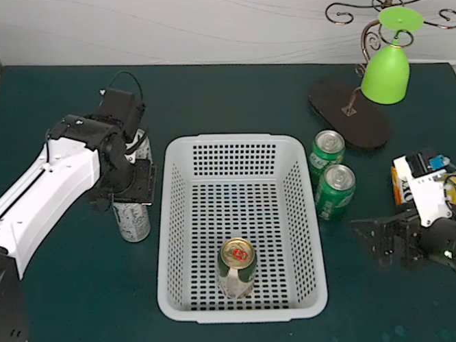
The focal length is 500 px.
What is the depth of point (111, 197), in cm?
77.8
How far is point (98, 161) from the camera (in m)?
0.610
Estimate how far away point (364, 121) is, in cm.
113.1
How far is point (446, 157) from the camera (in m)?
0.613
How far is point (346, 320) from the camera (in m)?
0.868
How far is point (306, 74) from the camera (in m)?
1.275
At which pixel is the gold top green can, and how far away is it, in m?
(237, 258), 0.808 m
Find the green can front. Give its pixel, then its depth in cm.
(337, 182), 91.0 cm
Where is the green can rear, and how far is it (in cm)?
(328, 147), 96.1 cm
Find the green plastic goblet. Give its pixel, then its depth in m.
(385, 81), 0.940 m
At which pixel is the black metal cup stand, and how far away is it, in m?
(360, 117), 1.139 m
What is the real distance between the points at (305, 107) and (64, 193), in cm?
74.2
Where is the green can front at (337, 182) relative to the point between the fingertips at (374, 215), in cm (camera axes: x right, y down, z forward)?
-1.0, -2.4, 18.1
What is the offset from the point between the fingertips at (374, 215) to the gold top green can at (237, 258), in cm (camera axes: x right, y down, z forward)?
-19.6, 8.5, 7.8
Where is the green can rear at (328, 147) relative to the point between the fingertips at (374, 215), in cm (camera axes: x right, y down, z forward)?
-1.5, -8.4, 23.1
